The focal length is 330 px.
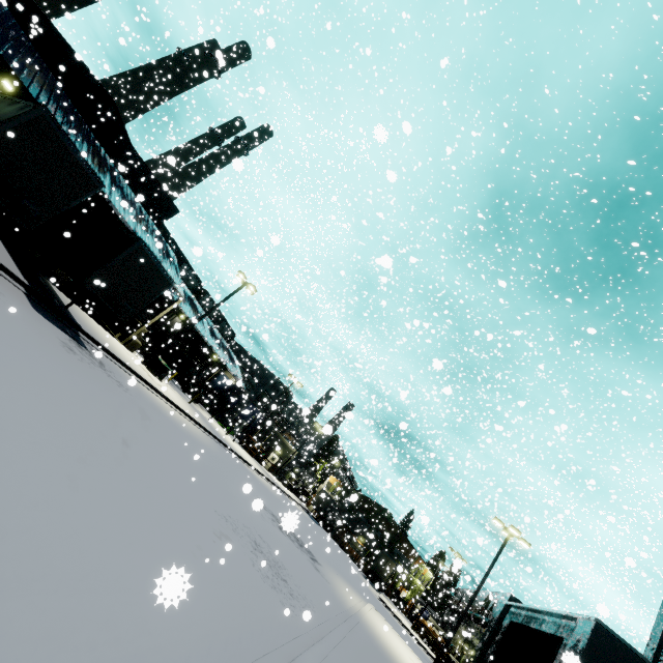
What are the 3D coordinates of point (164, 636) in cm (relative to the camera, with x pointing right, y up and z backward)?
(-225, -409, -445)

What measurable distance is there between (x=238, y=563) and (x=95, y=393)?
669 centimetres

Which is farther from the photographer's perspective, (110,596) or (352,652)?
(352,652)

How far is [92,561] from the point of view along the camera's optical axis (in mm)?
4445

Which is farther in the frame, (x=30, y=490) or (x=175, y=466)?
(x=175, y=466)

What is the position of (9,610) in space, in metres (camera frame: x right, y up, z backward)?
(-2.96, -2.57, -3.05)

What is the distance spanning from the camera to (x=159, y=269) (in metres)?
15.0

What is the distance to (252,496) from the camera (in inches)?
787

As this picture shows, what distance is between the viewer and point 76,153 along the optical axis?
10.9 metres

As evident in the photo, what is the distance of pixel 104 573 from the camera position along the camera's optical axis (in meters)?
4.46

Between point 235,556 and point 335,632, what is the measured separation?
426 centimetres

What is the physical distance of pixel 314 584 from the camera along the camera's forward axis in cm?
1501

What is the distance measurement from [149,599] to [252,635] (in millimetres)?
2899

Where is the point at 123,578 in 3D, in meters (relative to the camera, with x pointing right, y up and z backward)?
(-2.95, -3.51, -4.70)

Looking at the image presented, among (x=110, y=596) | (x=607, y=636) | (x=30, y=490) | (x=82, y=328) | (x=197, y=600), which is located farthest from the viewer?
(x=82, y=328)

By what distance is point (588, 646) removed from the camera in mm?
7324

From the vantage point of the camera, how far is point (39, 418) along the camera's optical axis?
20.6 feet

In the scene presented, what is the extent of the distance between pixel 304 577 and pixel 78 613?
13.3m

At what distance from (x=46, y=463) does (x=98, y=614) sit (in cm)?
265

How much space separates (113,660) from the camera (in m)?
3.53

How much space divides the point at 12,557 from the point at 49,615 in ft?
2.39

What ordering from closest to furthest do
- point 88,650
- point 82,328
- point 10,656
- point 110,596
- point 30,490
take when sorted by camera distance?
1. point 10,656
2. point 88,650
3. point 110,596
4. point 30,490
5. point 82,328

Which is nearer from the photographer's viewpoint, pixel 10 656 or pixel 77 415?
pixel 10 656
